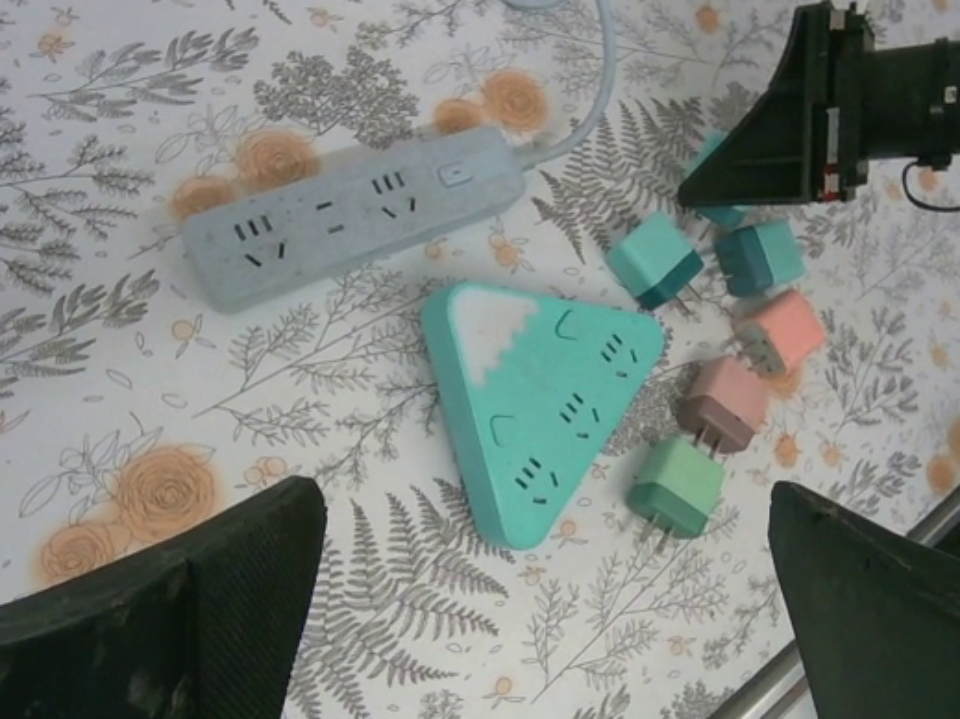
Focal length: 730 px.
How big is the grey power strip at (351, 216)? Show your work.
Real span ≈ 17.3 cm
Edges: (196, 269), (515, 161)
Apparent span = √((515 − 196)² + (269 − 161)²) = 337 px
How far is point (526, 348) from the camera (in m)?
0.364
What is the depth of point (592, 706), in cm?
39.1
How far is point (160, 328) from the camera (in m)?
0.338
